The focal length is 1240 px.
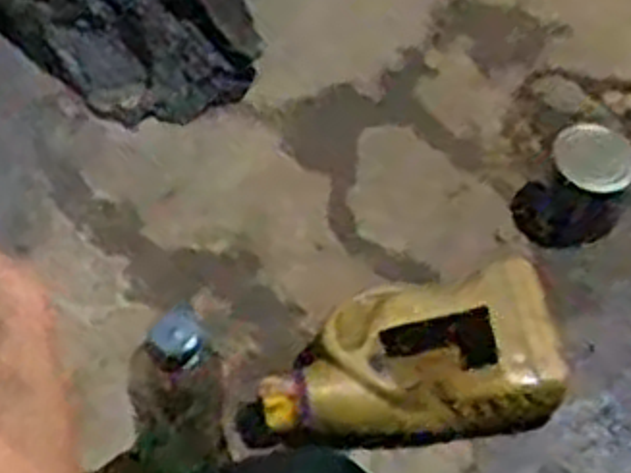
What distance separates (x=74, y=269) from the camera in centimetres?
102.6

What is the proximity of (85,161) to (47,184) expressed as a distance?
0.129 ft

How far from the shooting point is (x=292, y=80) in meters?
1.15

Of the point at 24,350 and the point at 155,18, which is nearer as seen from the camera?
the point at 24,350

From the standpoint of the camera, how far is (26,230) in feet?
3.47

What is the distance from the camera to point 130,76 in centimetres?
116.1

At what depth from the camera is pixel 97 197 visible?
107.0cm

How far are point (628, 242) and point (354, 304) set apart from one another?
0.799ft

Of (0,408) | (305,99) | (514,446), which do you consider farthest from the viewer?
(305,99)

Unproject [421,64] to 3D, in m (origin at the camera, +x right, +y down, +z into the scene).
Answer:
(0.100, -0.162, 1.177)

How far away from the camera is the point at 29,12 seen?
1138 mm

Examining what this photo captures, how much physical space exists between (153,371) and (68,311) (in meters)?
0.30

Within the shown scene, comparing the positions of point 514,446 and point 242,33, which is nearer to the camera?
point 514,446

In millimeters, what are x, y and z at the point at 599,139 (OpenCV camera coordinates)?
(228, -78, 1012)

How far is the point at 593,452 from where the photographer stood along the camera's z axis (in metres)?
0.94

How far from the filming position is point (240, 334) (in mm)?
997

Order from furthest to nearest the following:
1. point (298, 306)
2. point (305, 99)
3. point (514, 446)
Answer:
point (305, 99)
point (298, 306)
point (514, 446)

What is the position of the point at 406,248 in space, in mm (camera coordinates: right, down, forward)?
(75, 10, 1042)

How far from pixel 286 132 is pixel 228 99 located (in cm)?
6.4

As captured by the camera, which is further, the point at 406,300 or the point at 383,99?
the point at 383,99

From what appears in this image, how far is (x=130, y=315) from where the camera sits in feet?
3.27

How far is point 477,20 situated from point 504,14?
0.087 ft

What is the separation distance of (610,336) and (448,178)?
20.3 cm
